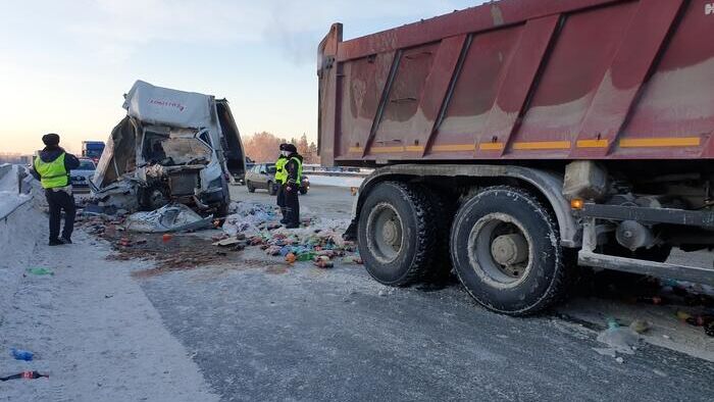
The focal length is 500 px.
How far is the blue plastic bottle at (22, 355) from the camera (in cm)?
321.7
